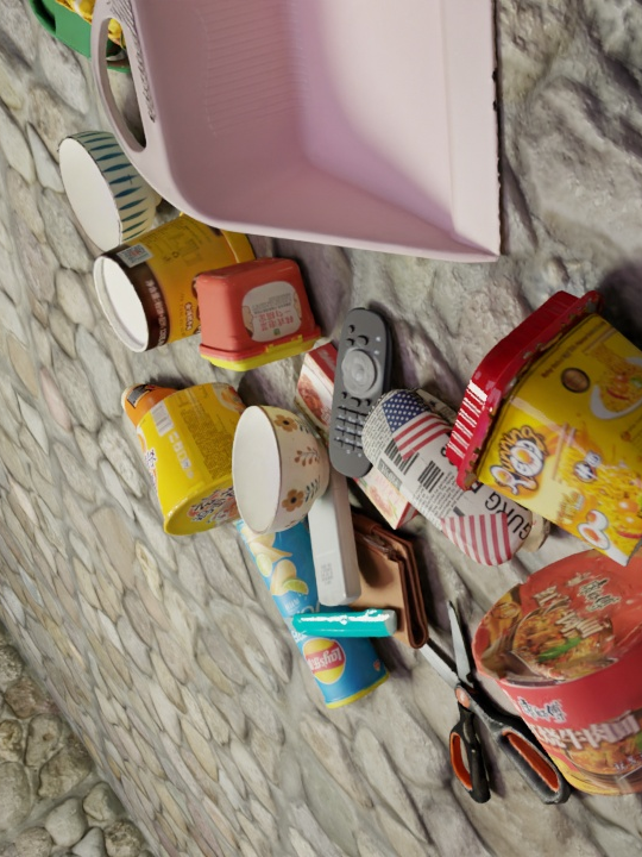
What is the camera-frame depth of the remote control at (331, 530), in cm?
98.4
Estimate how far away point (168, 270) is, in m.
0.928
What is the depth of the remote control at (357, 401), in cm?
86.4
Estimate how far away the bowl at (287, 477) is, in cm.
96.6
